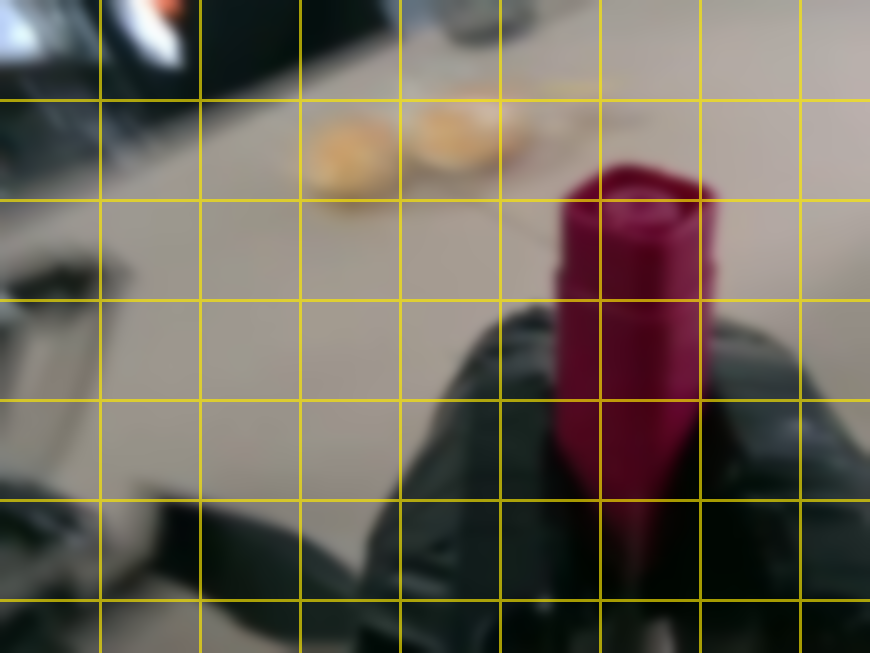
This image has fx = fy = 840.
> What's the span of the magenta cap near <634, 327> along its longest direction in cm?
3.1 centimeters
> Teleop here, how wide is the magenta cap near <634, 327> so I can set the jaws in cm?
1.2 centimeters
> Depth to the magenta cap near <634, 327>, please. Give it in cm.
5.9 centimeters
